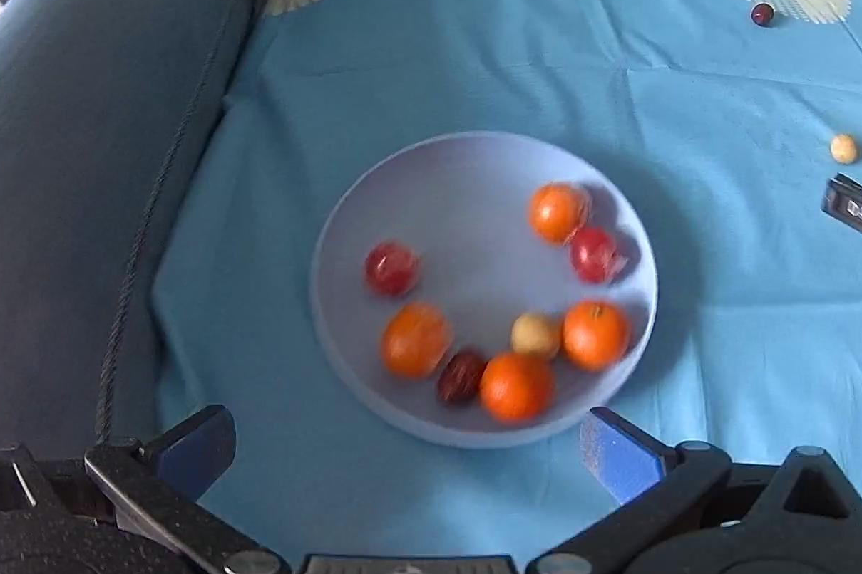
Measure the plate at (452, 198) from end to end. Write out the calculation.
True size ≈ 19.8 cm
Edge pixels: (310, 290), (657, 290)
Size in pixels = 657 - 310 = 347 px
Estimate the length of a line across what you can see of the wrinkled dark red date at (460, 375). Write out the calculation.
True size ≈ 3.0 cm
Edge pixels: (453, 403), (469, 348)
Size in pixels = √((469 - 453)² + (403 - 348)²) = 57 px
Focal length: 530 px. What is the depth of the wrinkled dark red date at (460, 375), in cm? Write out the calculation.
Distance from the camera = focal length × true size / size in pixels = 530 × 3.0 / 57 = 27.9 cm
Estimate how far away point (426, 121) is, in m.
0.38
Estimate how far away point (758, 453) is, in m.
0.25
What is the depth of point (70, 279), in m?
0.25
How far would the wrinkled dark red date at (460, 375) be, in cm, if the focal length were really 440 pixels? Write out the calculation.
Distance from the camera = focal length × true size / size in pixels = 440 × 3.0 / 57 = 23.2 cm
